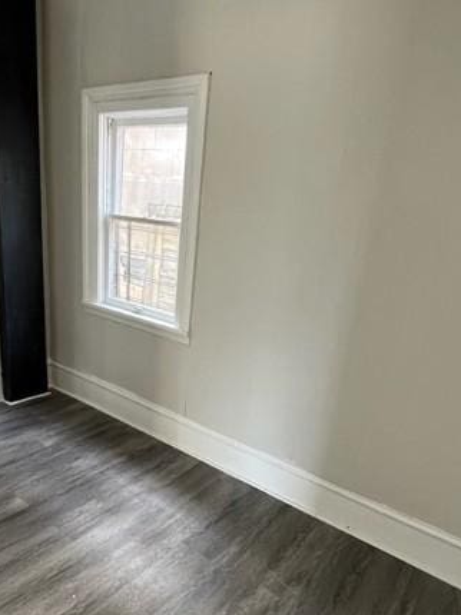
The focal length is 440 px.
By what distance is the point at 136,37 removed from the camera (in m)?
2.64

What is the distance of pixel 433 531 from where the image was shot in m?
1.83

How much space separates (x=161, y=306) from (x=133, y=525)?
137cm

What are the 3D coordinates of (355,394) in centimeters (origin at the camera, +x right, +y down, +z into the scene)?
(59, 42, 204)

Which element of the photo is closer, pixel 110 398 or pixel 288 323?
pixel 288 323

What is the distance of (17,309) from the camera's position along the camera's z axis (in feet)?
10.1

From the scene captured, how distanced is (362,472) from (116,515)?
1208mm

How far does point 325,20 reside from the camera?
2038 mm

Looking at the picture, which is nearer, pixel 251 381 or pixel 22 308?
pixel 251 381

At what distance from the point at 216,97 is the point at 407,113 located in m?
0.94

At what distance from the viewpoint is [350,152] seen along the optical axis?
1999mm

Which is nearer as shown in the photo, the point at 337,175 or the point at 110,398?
the point at 337,175

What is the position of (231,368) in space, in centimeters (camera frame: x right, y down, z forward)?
(0, 36, 244)

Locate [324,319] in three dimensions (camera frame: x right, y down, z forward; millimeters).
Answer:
(439, 79, 2110)

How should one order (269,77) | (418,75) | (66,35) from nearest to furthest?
(418,75) → (269,77) → (66,35)

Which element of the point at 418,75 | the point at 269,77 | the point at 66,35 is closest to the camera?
the point at 418,75

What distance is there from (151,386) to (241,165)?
1.43m

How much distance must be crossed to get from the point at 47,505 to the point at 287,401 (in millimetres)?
1300

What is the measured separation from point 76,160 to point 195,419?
182 centimetres

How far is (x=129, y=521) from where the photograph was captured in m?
1.97

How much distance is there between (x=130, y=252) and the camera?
2972 mm

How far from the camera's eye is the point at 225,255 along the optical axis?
7.88ft

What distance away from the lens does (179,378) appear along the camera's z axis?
8.76ft
